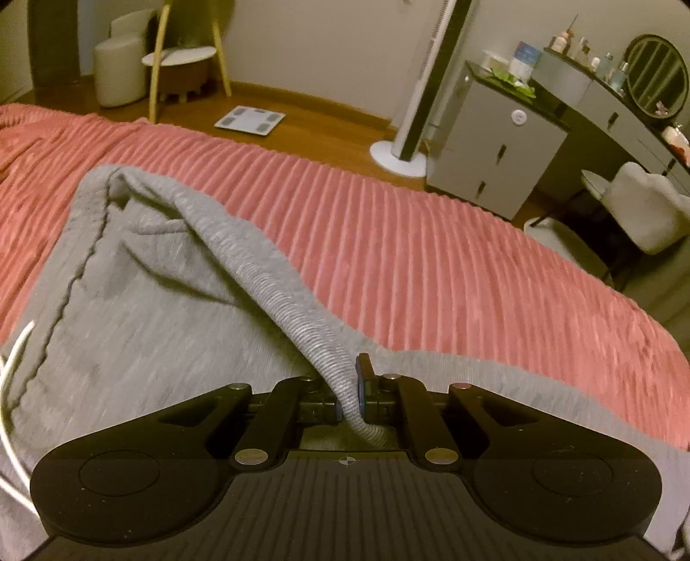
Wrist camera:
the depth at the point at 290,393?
roughly 9.2 cm
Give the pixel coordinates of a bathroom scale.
250,121
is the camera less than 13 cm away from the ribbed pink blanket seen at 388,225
no
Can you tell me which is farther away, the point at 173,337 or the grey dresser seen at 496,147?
the grey dresser seen at 496,147
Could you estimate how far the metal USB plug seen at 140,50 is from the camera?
I'd need a view that shows the metal USB plug, and this one doesn't.
